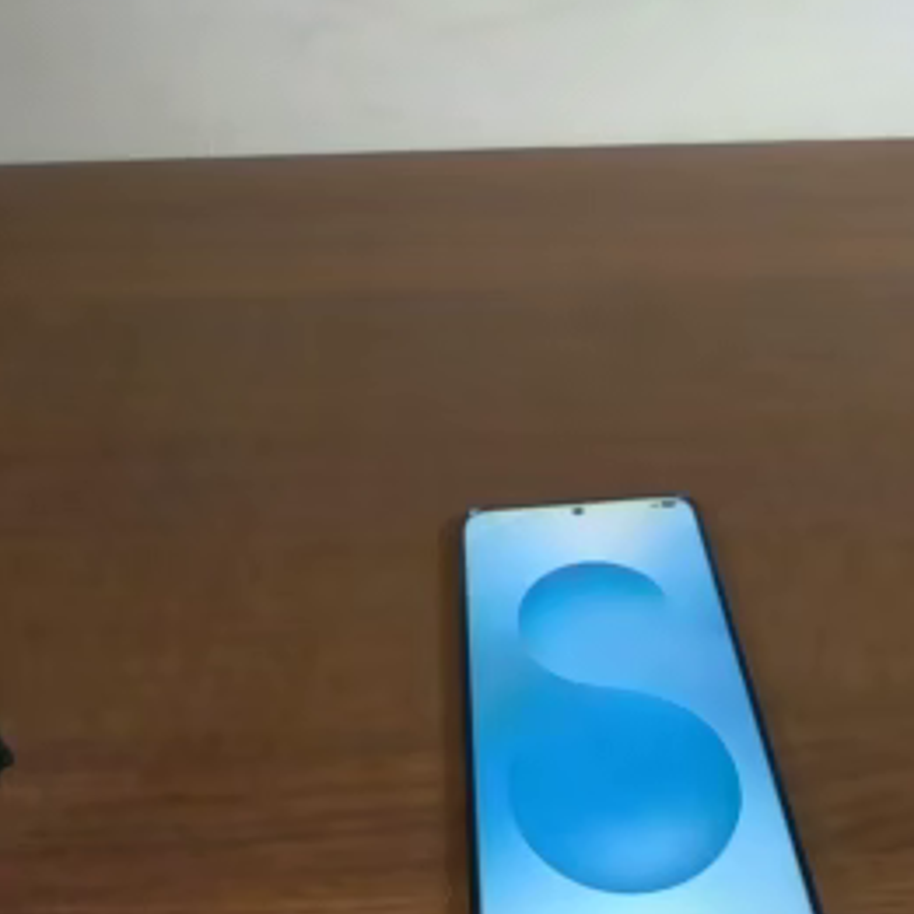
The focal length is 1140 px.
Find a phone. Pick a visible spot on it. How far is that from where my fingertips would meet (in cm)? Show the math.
Where the fingertips would meet: pixel (513, 706), depth ≈ 9.5 cm
Phone: pixel (628, 803), depth ≈ 27.1 cm
Forward = object depth − fingertip depth = 27.1 − 9.5 = 17.6 cm
Right of the fingertips ≈ 2.6 cm
Down from the fingertips ≈ 8.5 cm
Distance = √(forward² + right² + down²) = √(17.6² + 2.6² + 8.5²) = 19.7 cm
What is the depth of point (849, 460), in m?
0.390
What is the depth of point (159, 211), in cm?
55.9
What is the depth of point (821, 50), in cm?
60.1
